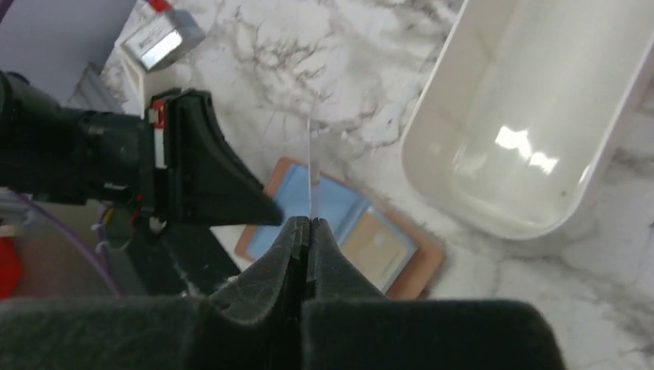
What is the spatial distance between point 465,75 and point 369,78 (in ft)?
0.344

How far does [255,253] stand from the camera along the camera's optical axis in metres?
0.400

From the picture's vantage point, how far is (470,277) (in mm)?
294

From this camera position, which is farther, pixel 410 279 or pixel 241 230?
pixel 241 230

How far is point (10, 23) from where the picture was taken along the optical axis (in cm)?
59.3

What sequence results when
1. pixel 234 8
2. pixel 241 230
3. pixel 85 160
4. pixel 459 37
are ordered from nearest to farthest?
pixel 459 37 → pixel 85 160 → pixel 241 230 → pixel 234 8

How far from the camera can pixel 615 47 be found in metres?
0.262

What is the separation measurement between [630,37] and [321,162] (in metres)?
0.249

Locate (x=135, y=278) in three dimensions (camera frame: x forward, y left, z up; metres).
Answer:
(0.523, 0.245, -0.119)

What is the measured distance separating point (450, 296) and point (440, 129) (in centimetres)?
12.2

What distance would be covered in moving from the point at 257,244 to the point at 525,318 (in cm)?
37.7

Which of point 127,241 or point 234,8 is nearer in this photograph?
point 234,8

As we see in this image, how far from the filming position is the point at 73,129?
29.3 centimetres

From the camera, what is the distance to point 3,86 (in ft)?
0.761

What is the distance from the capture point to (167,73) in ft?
0.957

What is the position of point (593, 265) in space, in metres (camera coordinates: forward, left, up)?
(0.254, -0.166, -0.050)

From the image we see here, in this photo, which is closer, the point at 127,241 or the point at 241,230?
the point at 241,230

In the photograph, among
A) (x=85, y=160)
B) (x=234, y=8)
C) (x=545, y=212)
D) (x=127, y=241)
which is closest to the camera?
(x=545, y=212)

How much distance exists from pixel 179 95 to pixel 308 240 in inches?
8.81

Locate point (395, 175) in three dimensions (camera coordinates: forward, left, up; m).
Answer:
(0.340, -0.057, 0.008)

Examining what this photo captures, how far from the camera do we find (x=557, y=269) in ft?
0.869

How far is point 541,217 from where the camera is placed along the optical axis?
0.274 meters
